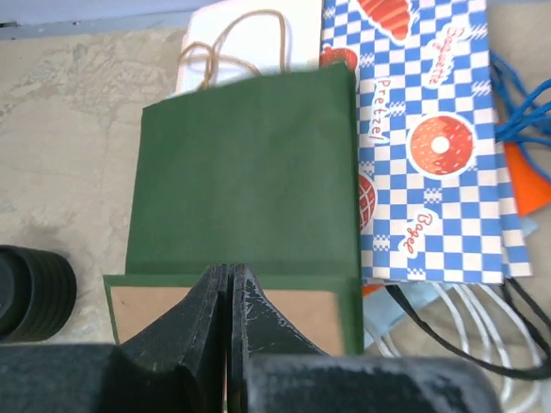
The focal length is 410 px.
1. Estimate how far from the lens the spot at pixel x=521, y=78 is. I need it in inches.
13.4
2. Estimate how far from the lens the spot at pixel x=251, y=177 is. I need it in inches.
12.7
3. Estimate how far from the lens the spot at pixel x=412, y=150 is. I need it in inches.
12.0
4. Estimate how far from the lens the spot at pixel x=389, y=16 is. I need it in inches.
13.3
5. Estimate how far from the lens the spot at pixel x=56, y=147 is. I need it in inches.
17.2
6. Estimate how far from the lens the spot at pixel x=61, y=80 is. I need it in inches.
18.2
